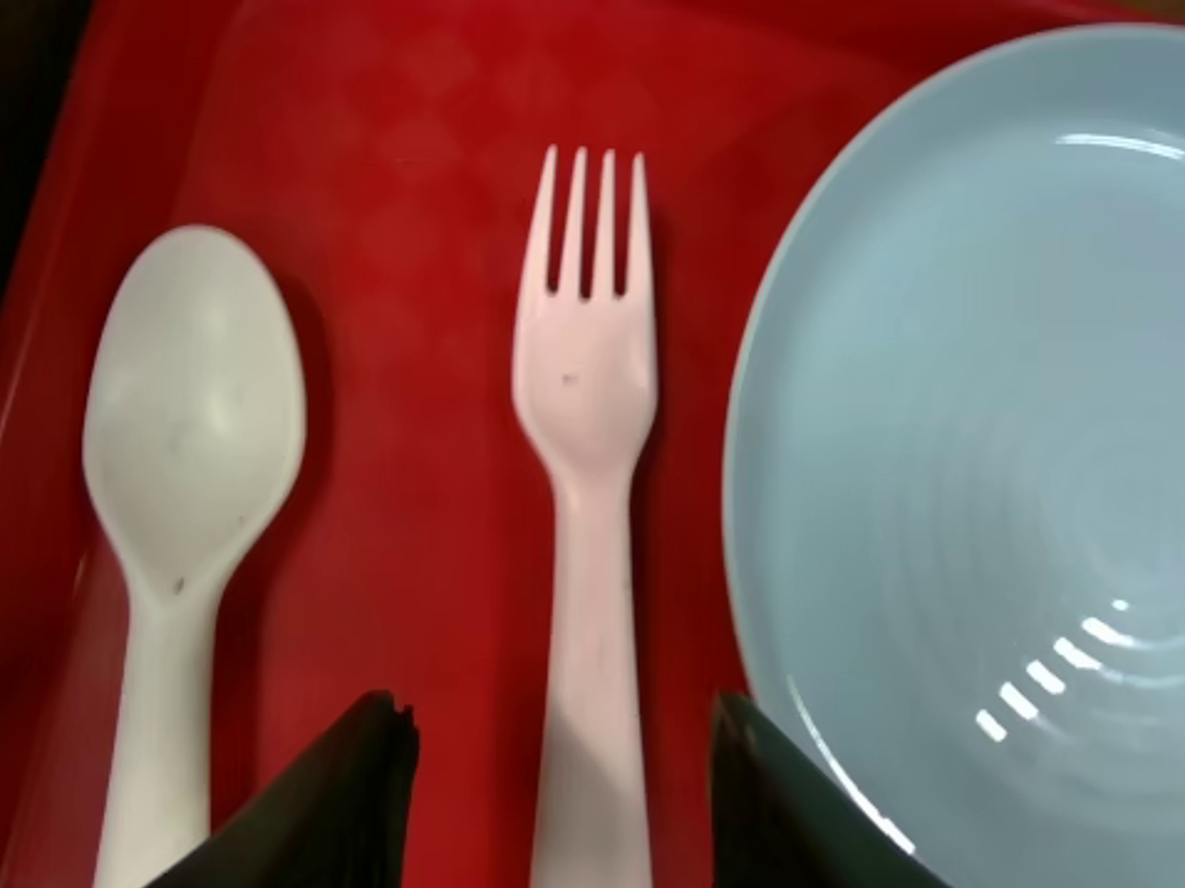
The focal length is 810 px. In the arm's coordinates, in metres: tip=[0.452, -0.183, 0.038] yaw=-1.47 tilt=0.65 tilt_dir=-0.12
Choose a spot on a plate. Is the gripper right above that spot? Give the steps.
Plate: at (1042, 417)
Where the gripper would land: (514, 691)
Gap right in the picture: about 0.105 m
Gap up in the picture: about 0.052 m
Picture right, in the arm's axes = (cos(yaw), sin(yaw)) = (cos(-1.47), sin(-1.47)) = (0.101, -0.995)
Picture up, in the arm's axes = (-sin(yaw), cos(yaw)) = (0.995, 0.101)
Move = gap right * picture right + gap up * picture up = 0.105 * (0.101, -0.995) + 0.052 * (0.995, 0.101) = (0.062, -0.099) m
Target = tip + move = (0.452, -0.183) + (0.062, -0.099) = (0.514, -0.282) m
Length of the move = sqrt(0.062^2 + (-0.099)^2) = 0.117 m
Lined up (within 0.02 m)? 0.117 >= 0.02, so no
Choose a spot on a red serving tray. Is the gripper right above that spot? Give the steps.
Red serving tray: at (330, 125)
Where the gripper would land: (514, 691)
Gap right in the picture: about -0.035 m
Gap up in the picture: about 0.101 m
Picture right, in the arm's axes = (cos(yaw), sin(yaw)) = (cos(-1.47), sin(-1.47)) = (0.101, -0.995)
Picture up, in the arm's axes = (-sin(yaw), cos(yaw)) = (0.995, 0.101)
Move = gap right * picture right + gap up * picture up = -0.035 * (0.101, -0.995) + 0.101 * (0.995, 0.101) = (0.097, 0.045) m
Target = tip + move = (0.452, -0.183) + (0.097, 0.045) = (0.549, -0.138) m
Length of the move = sqrt(0.097^2 + 0.045^2) = 0.107 m
Lined up (within 0.02 m)? 0.107 >= 0.02, so no
